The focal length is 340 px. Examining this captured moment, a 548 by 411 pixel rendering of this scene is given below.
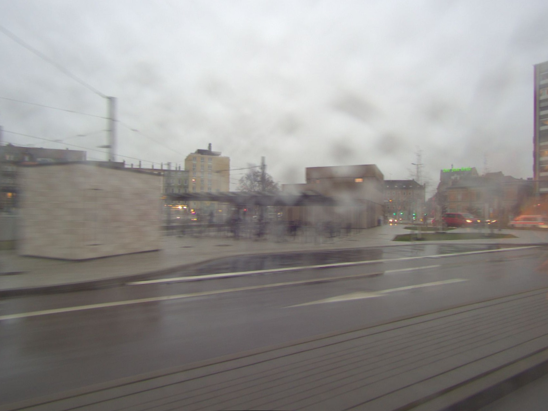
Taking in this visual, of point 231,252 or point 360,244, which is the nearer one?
point 231,252

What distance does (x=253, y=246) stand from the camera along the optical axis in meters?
13.7

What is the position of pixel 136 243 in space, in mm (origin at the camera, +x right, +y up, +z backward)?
(-4905, -1293, -11741)

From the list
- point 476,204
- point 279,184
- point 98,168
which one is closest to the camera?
point 98,168

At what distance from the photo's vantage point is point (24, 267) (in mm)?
8440

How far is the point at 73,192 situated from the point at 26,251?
284cm

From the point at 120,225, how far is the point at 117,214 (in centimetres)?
37

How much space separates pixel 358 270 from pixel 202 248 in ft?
21.0

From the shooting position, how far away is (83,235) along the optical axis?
32.1 ft

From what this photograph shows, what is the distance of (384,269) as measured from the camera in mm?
8851

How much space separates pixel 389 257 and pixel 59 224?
34.8 ft

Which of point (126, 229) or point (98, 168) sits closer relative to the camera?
point (98, 168)

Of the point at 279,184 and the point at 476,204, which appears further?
the point at 476,204

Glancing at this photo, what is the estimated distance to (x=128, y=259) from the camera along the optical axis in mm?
11396

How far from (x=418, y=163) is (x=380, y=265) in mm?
15315

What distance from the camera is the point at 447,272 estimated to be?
27.8ft

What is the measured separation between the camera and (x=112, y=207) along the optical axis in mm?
10824

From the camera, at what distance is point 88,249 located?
9919mm

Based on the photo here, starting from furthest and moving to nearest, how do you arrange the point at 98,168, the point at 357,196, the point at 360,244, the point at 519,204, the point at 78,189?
the point at 519,204 > the point at 357,196 > the point at 360,244 > the point at 98,168 > the point at 78,189

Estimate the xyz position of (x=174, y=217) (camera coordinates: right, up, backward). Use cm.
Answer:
(-1629, -189, -5449)

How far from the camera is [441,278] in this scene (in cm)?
764

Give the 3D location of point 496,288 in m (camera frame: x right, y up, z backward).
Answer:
(4.30, -1.54, -6.76)

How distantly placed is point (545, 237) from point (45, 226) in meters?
25.0
